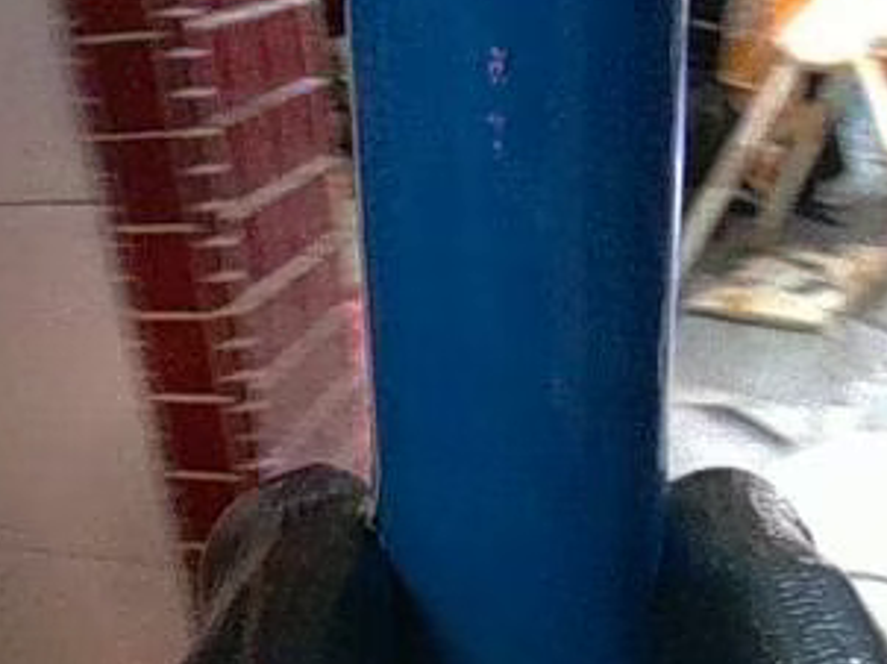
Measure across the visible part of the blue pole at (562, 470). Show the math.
Physical span ≈ 1.9 cm
Edge pixels: (380, 470), (662, 470)
Apparent span = 662 - 380 = 282 px
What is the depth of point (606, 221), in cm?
7.1
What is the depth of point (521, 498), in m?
0.076
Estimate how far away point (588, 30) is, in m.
0.068
